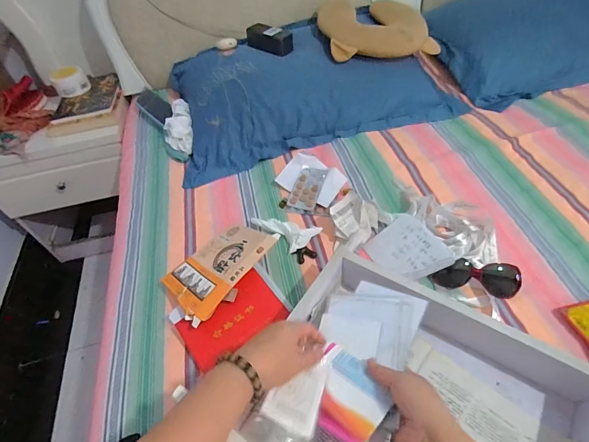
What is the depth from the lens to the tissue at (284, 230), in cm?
68.3
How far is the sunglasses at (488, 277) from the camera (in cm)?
58.7
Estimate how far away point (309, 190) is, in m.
0.748
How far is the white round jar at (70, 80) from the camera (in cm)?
104.3
